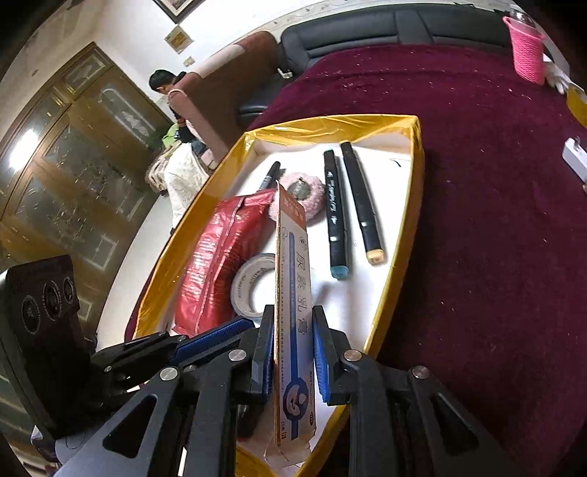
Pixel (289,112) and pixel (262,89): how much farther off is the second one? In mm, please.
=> 836
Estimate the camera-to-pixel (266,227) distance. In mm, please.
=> 220
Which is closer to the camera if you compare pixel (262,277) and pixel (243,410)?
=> pixel (243,410)
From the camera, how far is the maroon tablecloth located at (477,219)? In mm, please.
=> 136
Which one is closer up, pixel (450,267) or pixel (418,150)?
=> pixel (450,267)
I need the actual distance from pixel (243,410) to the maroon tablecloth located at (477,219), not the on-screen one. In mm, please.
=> 204
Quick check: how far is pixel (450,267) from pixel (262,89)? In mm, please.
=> 1535
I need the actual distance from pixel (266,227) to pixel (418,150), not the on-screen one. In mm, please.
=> 161
